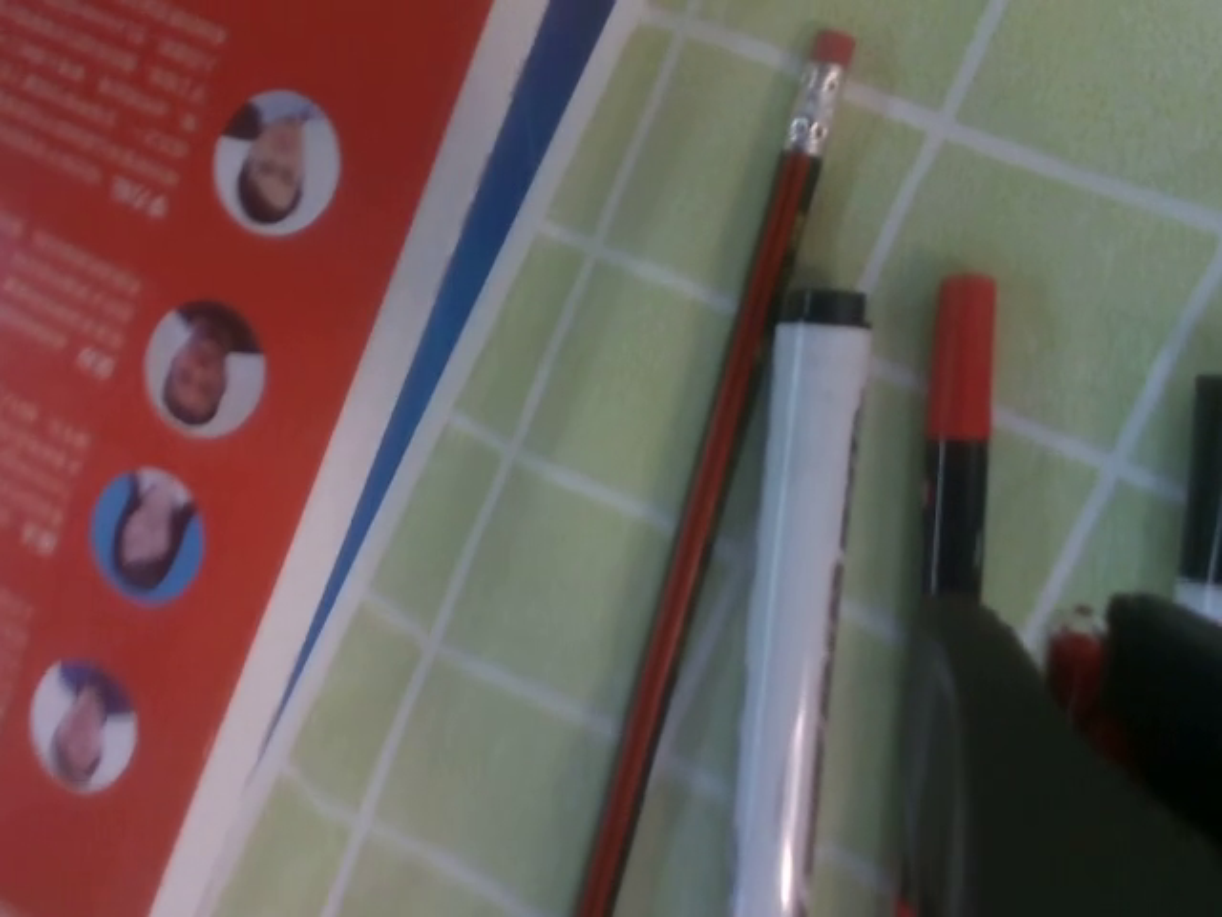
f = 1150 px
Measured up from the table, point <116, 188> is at 0.03 m.
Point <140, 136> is 0.03 m above the table.
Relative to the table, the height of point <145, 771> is 0.03 m.
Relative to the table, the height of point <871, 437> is 0.00 m.
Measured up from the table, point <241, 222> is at 0.03 m.
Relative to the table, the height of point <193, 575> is 0.03 m.
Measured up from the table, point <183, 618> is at 0.03 m.
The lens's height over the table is 0.21 m.
